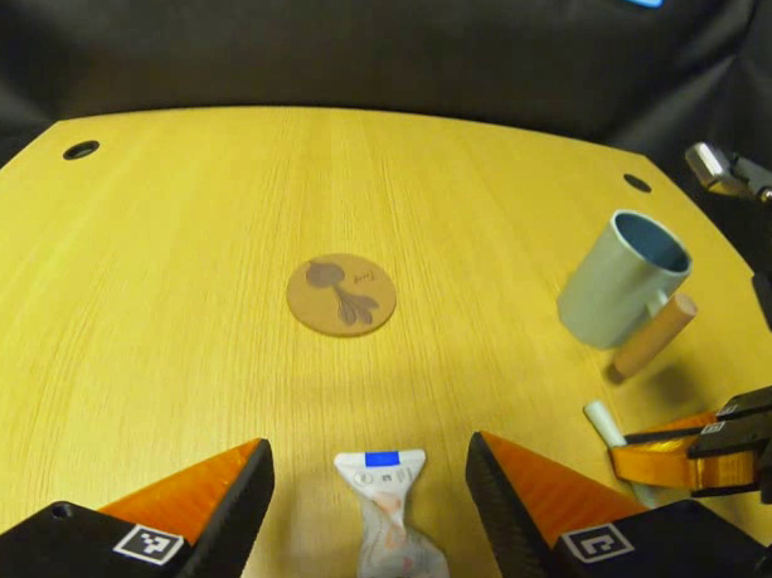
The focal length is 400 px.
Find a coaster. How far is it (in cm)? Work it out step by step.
Position in the image: (341, 296)
Opposite edges: (286, 295), (396, 295)
Size in pixels = 396 - 286 = 110 px
Real size ≈ 8.0 cm
Depth = focal length · real size / size in pixels = 400 · 8.0 / 110 = 29.1 cm
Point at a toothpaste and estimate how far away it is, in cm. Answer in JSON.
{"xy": [397, 554], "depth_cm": 15.2}
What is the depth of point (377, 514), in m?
0.171
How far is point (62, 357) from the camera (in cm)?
21.6
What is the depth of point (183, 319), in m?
0.260
